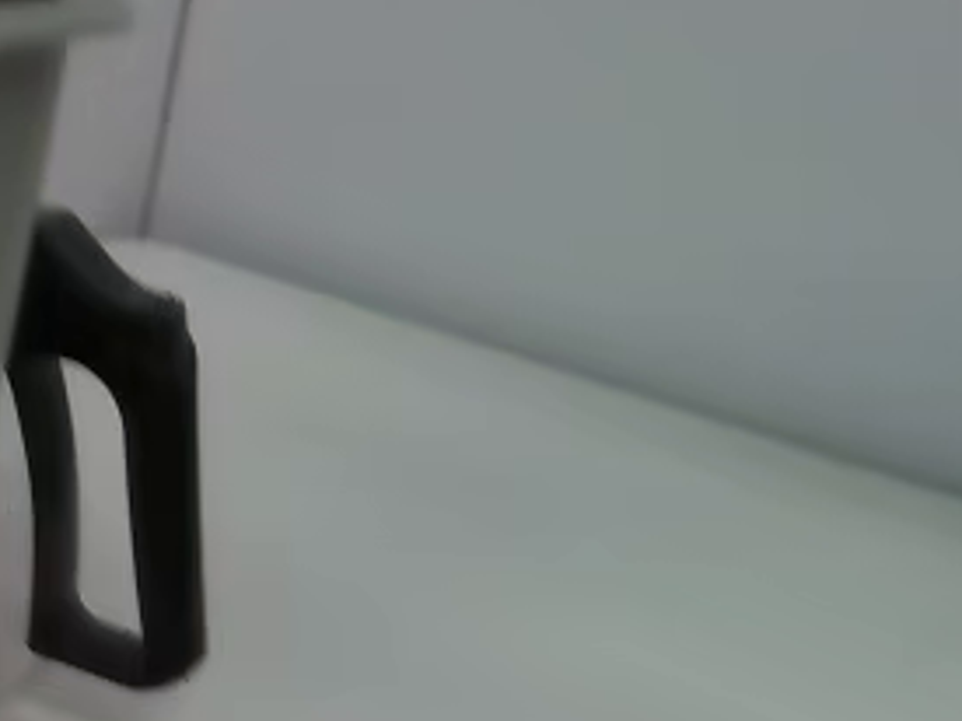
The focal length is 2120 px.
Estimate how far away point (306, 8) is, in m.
0.92
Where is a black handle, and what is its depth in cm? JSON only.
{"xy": [85, 313], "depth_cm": 46.0}
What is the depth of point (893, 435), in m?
0.91
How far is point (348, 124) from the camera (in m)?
0.93
